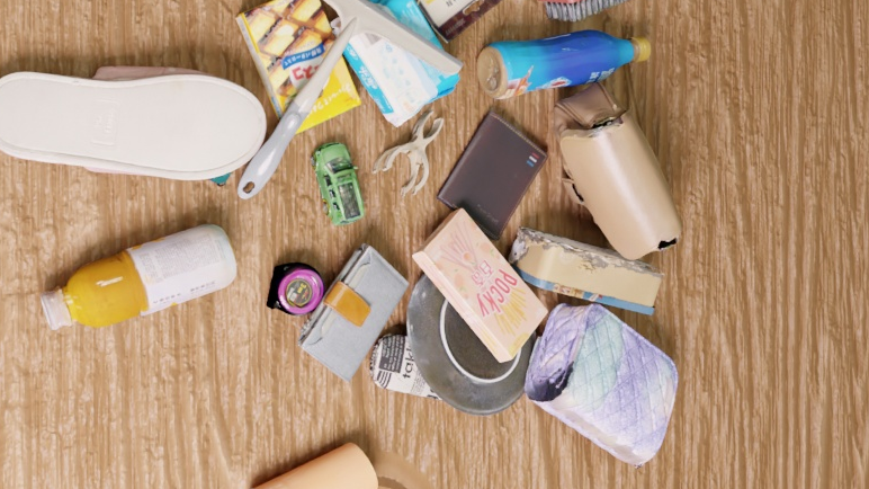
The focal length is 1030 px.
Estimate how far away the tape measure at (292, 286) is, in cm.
109.7
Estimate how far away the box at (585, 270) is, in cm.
120.4
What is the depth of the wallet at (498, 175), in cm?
119.9
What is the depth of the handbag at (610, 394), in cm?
120.1
